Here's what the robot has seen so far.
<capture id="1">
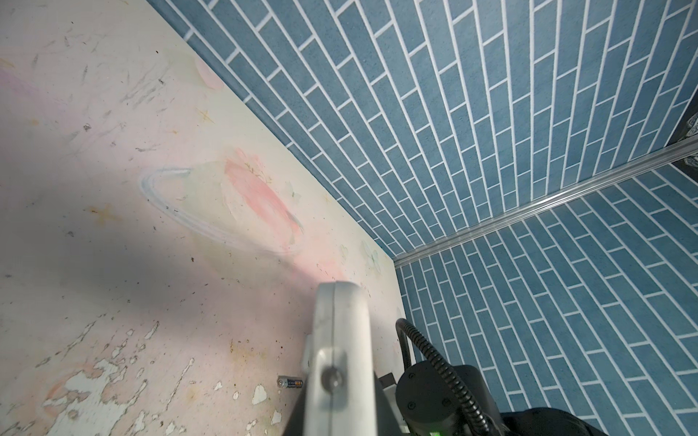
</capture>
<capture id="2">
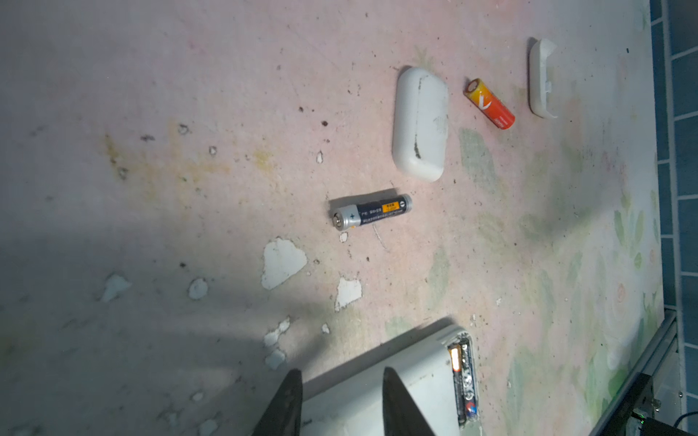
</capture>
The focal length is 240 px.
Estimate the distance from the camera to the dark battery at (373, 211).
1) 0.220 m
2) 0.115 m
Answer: 2)
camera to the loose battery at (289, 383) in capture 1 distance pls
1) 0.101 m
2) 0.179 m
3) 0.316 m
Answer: 3)
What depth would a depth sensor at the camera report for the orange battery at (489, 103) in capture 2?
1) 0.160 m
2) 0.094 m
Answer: 1)
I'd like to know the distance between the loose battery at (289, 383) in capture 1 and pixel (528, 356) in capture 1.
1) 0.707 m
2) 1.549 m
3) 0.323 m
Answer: 1)
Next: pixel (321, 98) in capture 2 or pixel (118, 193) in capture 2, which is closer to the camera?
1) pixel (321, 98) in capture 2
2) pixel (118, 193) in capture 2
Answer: 2)
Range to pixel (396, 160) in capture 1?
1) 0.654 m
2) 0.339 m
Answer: 1)
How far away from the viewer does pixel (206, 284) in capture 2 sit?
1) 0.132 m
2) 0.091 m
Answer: 2)
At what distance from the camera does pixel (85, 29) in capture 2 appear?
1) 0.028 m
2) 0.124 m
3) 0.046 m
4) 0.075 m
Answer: 4)
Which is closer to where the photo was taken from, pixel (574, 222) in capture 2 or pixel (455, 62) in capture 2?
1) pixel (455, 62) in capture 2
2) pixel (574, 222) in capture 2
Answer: 1)
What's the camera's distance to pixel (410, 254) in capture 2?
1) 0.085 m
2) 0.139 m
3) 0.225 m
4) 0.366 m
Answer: 2)
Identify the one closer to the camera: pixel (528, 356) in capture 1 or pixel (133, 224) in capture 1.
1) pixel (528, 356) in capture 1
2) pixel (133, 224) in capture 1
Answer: 2)
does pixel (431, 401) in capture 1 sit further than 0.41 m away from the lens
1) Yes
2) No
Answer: 2)
